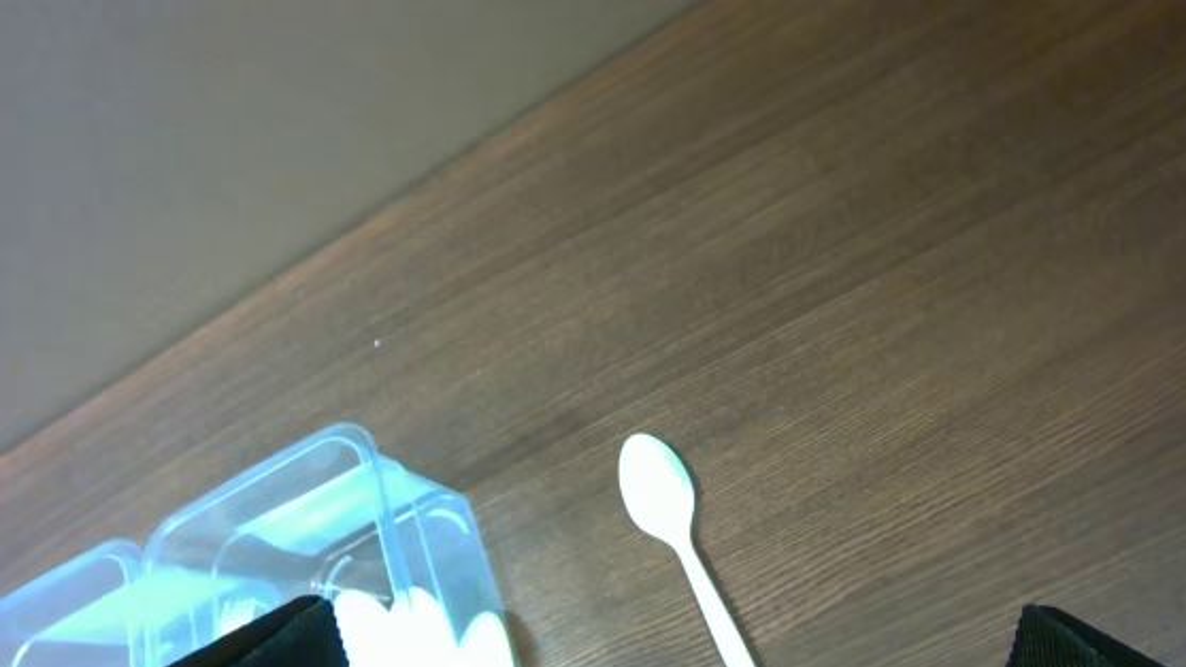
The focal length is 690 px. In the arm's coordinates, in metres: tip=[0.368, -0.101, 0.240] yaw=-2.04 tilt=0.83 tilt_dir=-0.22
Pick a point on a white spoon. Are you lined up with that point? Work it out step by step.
White spoon: at (484, 648)
Going straight down, the gripper lands at: (815, 645)
Error right in the picture ≈ -0.168 m
Error up in the picture ≈ -0.002 m
Picture right, in the arm's axes = (cos(yaw), sin(yaw)) = (cos(-2.04), sin(-2.04)) = (-0.452, -0.892)
Picture up, in the arm's axes = (-sin(yaw), cos(yaw)) = (0.892, -0.452)
Move = error right × picture right + error up × picture up = -0.168 × (-0.452, -0.892) + (-0.002) × (0.892, -0.452) = (0.074, 0.151) m
Goal = tip + move = (0.368, -0.101) + (0.074, 0.151) = (0.442, 0.050) m
Length of the move = √(0.074² + 0.151²) = 0.168 m
Lined up (within 0.02 m)? 0.168 ≥ 0.02, so no
